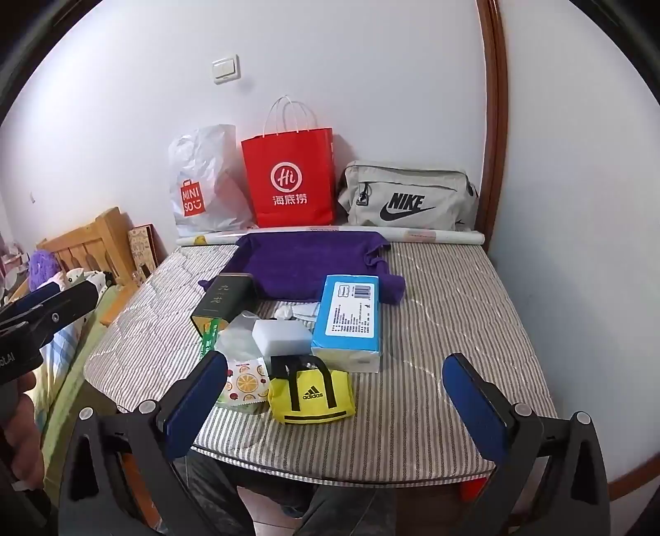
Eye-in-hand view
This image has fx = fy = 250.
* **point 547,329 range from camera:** 44cm
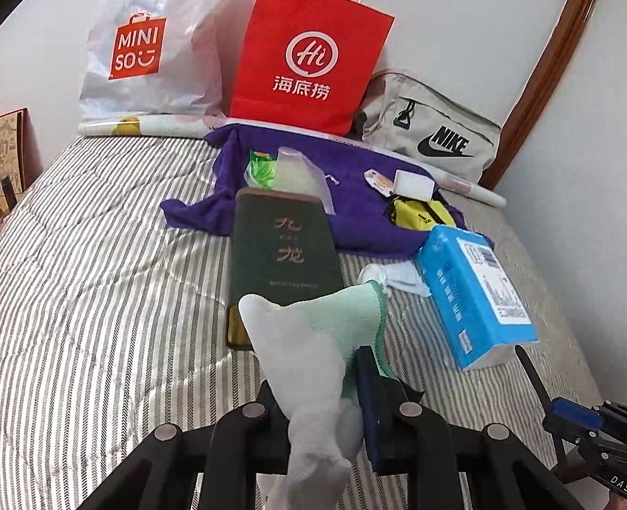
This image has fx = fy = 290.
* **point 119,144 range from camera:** 35cm
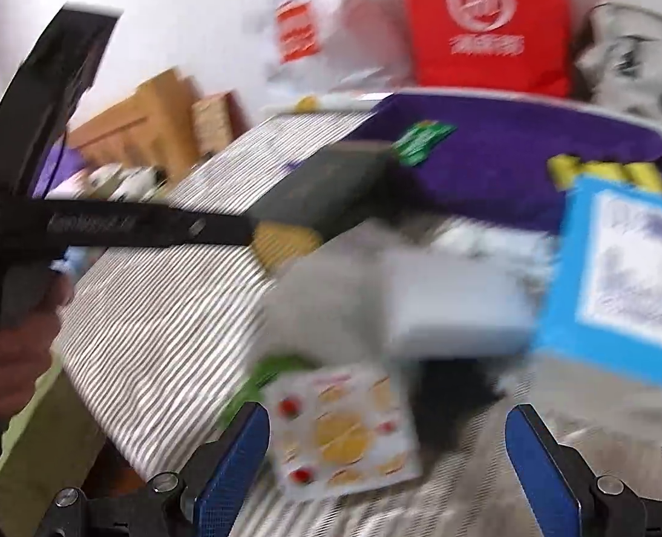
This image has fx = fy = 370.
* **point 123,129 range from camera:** 115cm
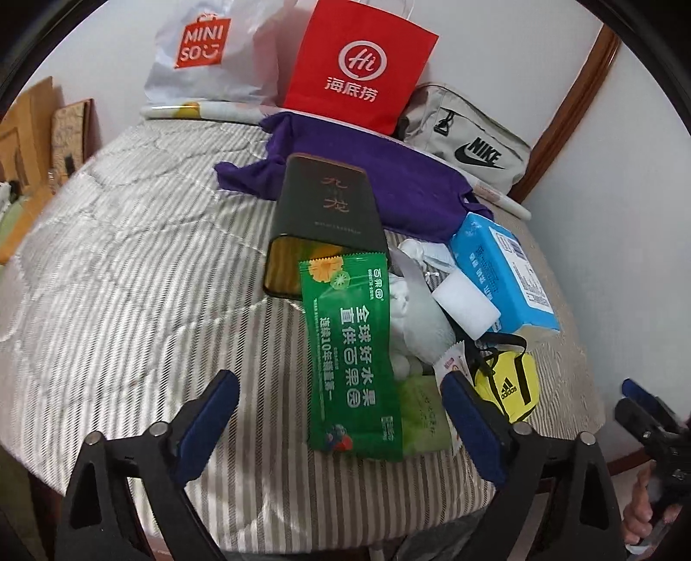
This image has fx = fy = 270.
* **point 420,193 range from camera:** 37cm
